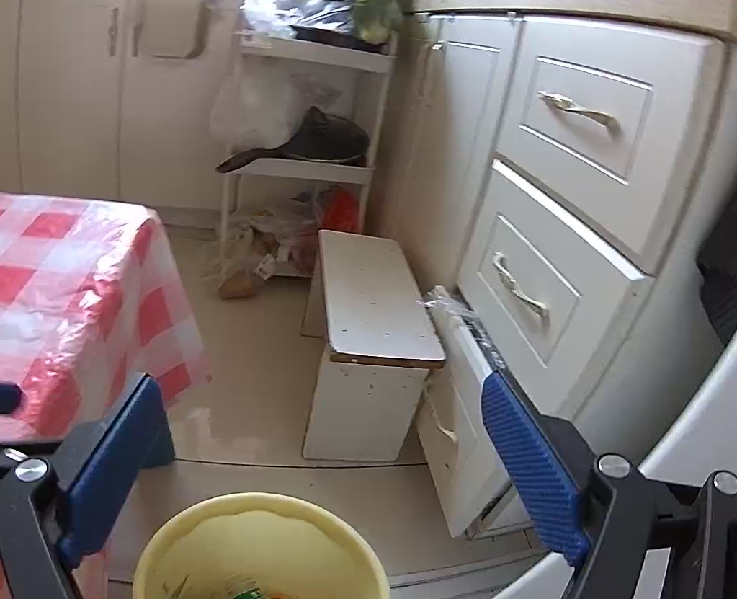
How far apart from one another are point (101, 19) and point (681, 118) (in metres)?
1.26

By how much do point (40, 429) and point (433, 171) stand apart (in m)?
0.75

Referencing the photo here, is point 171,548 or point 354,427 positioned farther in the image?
point 354,427

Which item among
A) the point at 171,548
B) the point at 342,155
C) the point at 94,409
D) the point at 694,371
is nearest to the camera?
the point at 94,409

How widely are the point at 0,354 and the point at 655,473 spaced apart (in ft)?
1.30

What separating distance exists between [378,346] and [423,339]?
75 mm

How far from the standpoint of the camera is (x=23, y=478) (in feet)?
0.20

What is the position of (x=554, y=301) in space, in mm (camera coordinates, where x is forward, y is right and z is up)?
(461, 206, -5)

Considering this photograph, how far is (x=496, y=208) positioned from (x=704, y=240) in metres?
0.31

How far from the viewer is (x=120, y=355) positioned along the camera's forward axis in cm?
35.3

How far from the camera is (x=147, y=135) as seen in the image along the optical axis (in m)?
1.05

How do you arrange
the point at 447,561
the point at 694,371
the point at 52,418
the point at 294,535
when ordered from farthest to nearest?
the point at 447,561 → the point at 694,371 → the point at 294,535 → the point at 52,418

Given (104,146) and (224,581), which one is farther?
(104,146)

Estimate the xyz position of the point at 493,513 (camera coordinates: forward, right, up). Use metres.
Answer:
(0.535, 0.174, -0.290)

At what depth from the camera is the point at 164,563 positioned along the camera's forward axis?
1.038 feet

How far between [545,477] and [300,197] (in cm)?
119.1

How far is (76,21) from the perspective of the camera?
823 mm

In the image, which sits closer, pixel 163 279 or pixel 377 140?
pixel 163 279

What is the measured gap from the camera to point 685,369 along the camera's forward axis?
444mm

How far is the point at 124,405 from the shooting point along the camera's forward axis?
0.09m

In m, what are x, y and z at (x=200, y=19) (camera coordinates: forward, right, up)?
(0.841, -0.386, 0.660)

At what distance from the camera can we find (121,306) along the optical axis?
1.119 feet

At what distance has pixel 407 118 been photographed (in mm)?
929
